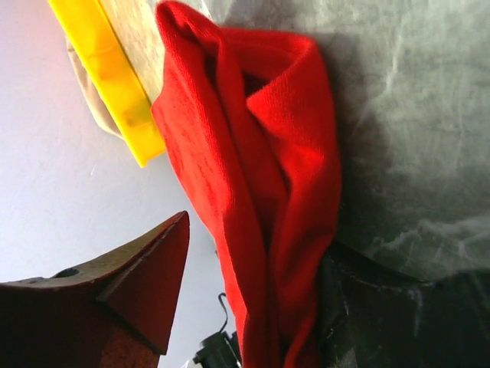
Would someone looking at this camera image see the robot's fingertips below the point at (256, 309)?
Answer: no
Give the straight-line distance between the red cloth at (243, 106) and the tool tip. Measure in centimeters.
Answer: about 7.1 cm
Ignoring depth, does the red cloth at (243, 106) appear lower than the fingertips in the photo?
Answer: no
